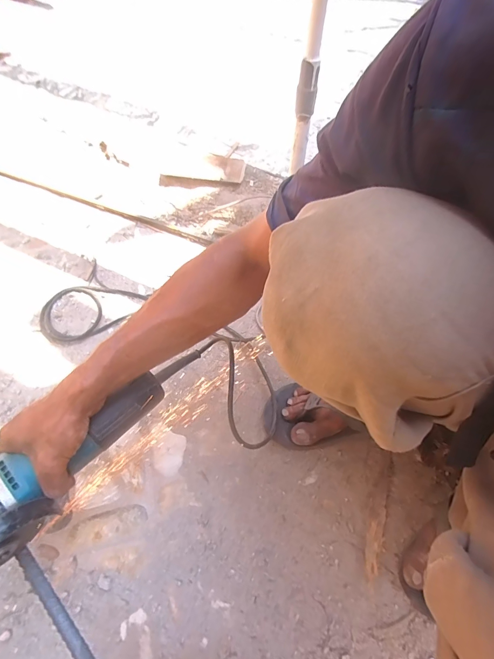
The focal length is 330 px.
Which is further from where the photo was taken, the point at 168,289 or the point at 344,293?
the point at 168,289

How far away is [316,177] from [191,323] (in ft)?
0.639

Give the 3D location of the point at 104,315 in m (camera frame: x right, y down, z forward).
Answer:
(-0.277, -0.028, 0.633)

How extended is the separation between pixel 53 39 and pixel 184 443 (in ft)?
5.022

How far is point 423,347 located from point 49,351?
0.626 m

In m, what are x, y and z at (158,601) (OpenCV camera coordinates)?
(-0.113, 0.346, 0.415)

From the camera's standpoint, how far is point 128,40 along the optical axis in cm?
121.3

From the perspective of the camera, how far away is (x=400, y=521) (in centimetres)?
46.7

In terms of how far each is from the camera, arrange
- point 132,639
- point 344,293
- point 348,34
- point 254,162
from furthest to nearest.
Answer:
point 348,34, point 254,162, point 132,639, point 344,293

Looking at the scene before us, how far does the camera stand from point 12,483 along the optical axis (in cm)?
33.0

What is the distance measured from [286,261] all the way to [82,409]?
0.277 m

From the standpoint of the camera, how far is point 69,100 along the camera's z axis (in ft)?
2.892

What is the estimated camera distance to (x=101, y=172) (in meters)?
0.808

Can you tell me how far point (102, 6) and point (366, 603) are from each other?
6.313ft

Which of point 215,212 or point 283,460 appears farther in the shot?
point 215,212

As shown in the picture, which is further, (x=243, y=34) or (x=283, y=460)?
(x=243, y=34)

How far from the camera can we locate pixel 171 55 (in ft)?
3.948

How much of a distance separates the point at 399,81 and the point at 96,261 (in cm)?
67.3

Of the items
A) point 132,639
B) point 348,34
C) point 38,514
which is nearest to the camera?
point 38,514

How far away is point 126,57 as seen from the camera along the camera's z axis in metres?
1.206

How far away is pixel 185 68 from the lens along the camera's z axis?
3.942ft

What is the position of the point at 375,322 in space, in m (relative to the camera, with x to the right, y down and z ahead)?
(0.054, -0.003, 0.136)

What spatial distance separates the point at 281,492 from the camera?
48.4 centimetres
